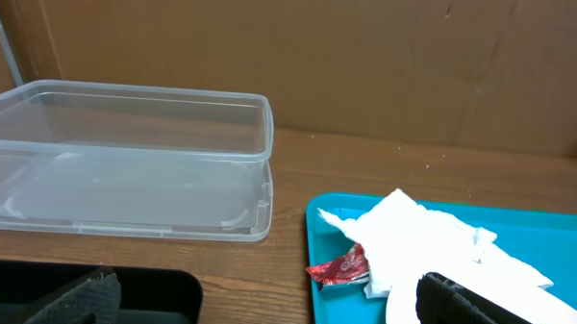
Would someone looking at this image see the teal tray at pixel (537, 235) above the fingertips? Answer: yep
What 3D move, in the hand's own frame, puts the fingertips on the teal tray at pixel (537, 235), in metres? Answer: 0.333 m right, 0.166 m down and 0.244 m forward
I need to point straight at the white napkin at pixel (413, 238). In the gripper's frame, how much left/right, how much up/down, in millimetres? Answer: 153 mm right and 137 mm down
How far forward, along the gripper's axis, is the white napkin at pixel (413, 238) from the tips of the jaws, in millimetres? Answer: 198 mm
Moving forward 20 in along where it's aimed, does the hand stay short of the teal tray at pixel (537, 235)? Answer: nope
